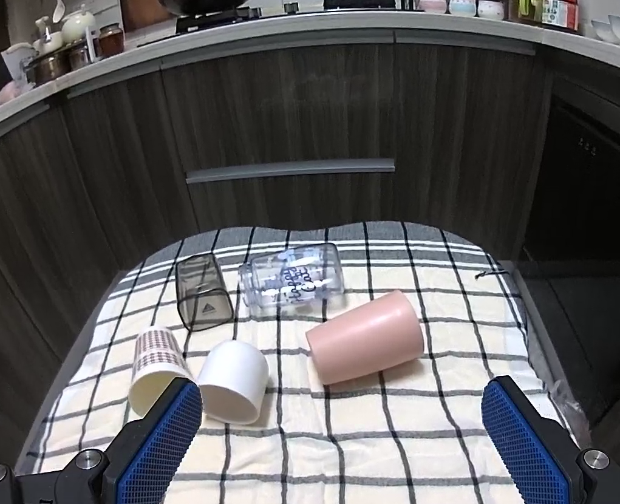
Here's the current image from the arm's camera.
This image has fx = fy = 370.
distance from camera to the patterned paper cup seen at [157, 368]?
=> 32.1 centimetres
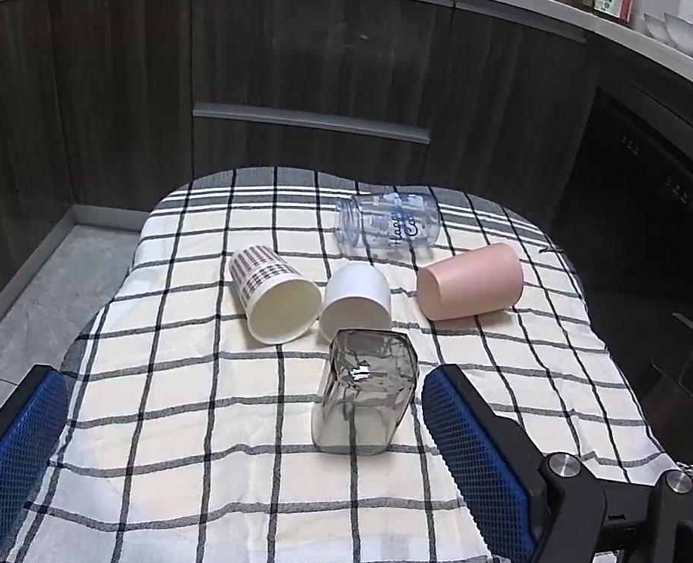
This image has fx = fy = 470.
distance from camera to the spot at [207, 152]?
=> 110.1 centimetres
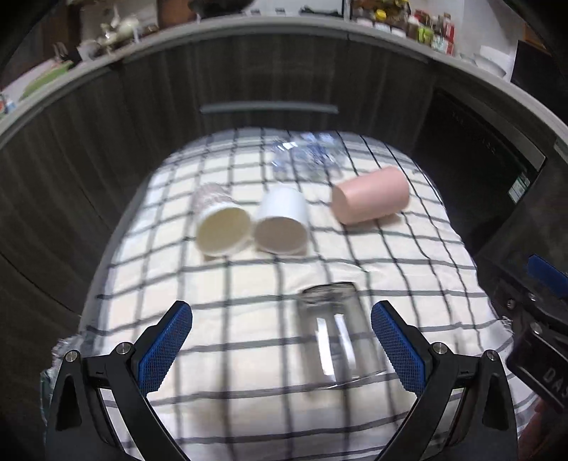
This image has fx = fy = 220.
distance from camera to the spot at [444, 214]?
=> 33.2 centimetres
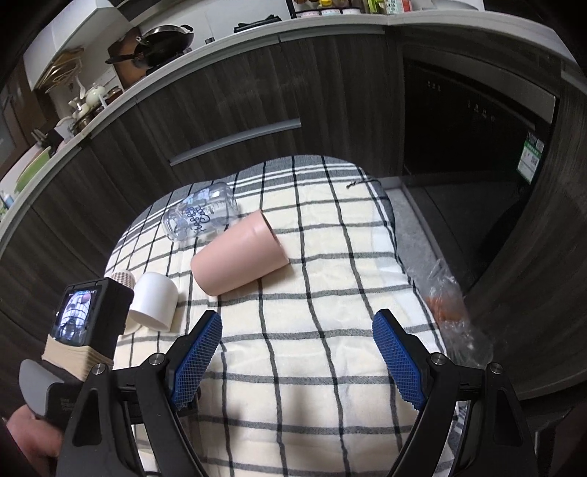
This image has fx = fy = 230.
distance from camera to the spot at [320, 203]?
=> 34.3 centimetres
